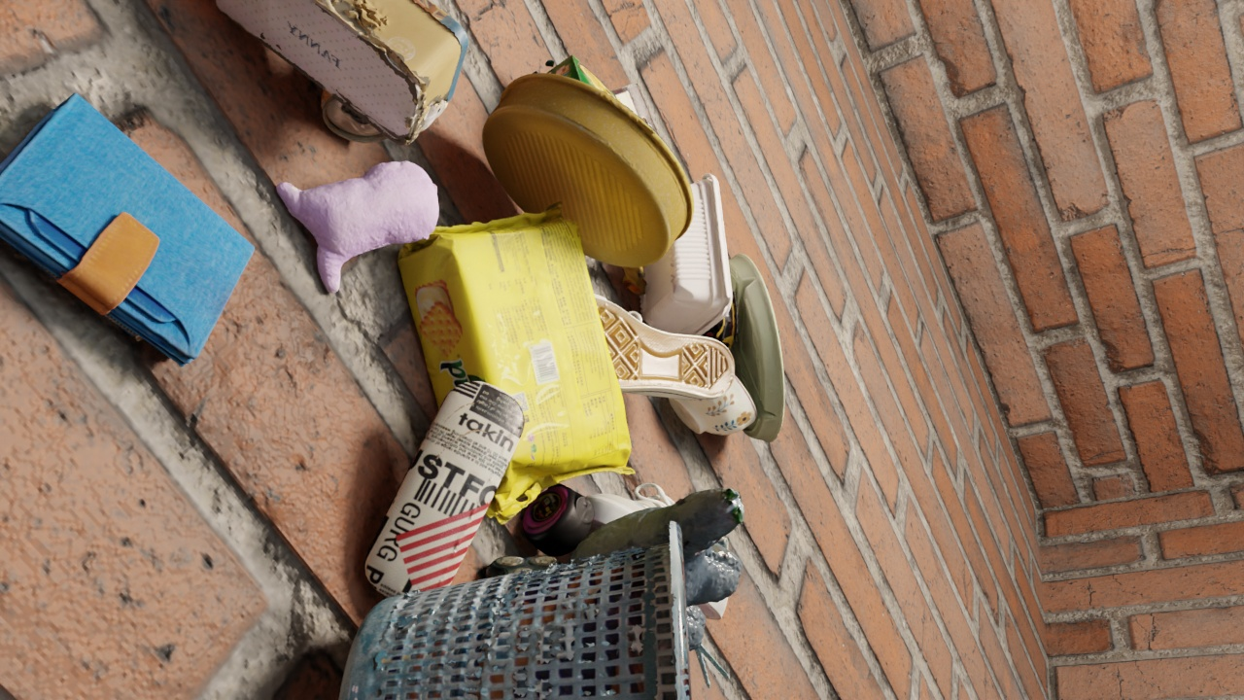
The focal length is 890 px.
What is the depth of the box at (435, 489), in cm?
62.1
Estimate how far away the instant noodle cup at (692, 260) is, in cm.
101.1
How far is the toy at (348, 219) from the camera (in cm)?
64.8
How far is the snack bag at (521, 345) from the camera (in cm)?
73.0
